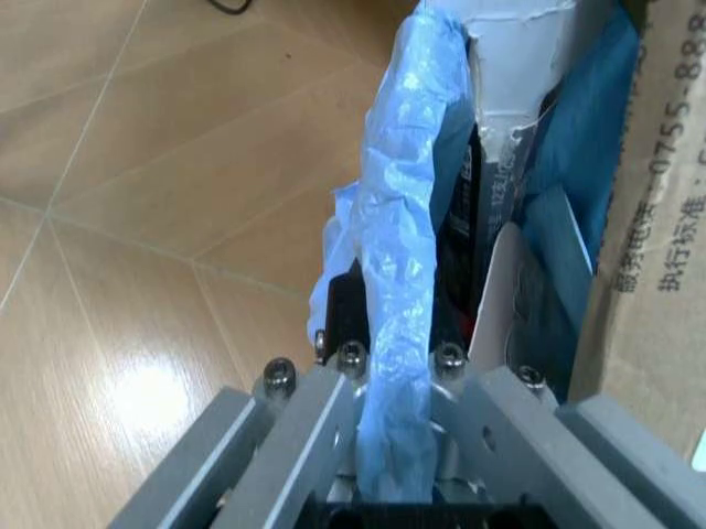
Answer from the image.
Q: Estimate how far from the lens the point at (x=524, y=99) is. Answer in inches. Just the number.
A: 6.6
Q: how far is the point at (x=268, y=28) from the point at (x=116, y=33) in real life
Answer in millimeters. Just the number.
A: 254
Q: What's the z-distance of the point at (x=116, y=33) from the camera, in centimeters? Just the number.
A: 59.1
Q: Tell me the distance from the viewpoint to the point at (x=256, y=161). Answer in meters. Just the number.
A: 0.588
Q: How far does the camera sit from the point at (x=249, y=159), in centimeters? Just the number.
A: 58.6
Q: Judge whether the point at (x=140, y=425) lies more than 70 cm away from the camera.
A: Nope.
